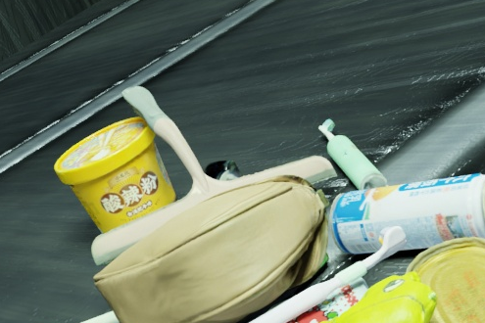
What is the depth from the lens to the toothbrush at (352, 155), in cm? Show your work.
Opposite edges: (319, 125), (375, 187)
Actual size across the view ≈ 8.7 cm
Size in pixels = √((375 - 319)² + (187 - 125)²) = 84 px
Focal length ≈ 900 px
Depth = focal length · actual size / size in pixels = 900 · 8.7 / 84 = 93.2 cm
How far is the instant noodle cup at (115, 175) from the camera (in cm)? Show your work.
Opposite edges: (57, 176), (154, 131)
Actual size across the view ≈ 12.0 cm
Size in pixels = √((154 - 57)² + (176 - 131)²) = 107 px
Depth = focal length · actual size / size in pixels = 900 · 12.0 / 107 = 100.9 cm
